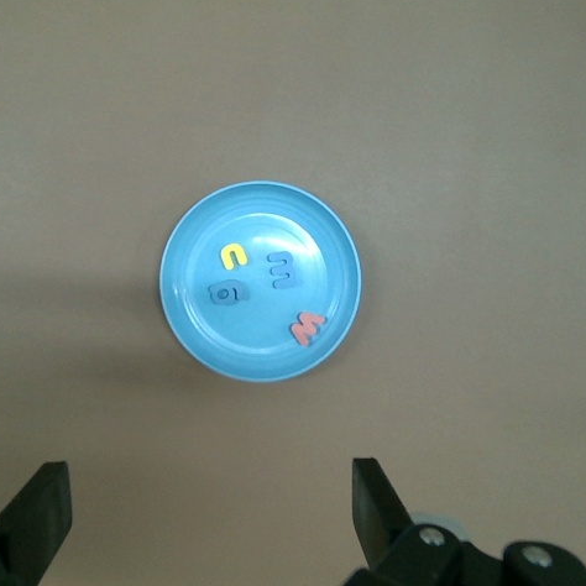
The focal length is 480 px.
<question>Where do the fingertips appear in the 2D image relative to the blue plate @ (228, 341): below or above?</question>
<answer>below</answer>
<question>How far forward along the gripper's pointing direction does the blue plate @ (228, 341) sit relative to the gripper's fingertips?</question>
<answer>329 mm</answer>
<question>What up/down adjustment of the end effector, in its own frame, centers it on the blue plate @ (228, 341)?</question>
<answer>31 mm down</answer>
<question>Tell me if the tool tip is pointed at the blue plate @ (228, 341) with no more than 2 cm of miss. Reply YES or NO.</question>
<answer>NO</answer>
